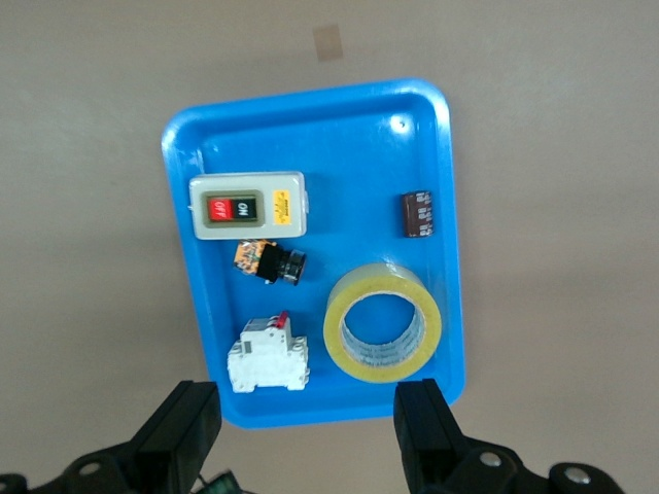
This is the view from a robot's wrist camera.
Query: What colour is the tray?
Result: Bright blue
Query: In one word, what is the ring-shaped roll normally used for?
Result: Sticking
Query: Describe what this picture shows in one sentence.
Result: A shallow tray on a plain surface holds an on/off switch box, a roll of tape and a few electrical parts, with two black gripper fingers at the bottom edge of the view.
Query: Need depth of the grey switch box at <247, 206> from the camera. Answer in cm.
Result: 35.2
Query: How far is the white breaker at <268, 355> from the surface at <577, 135> (cm)?
Result: 37.3
Query: The white breaker at <268, 355> is how far from the camera (cm)?
Result: 40.3
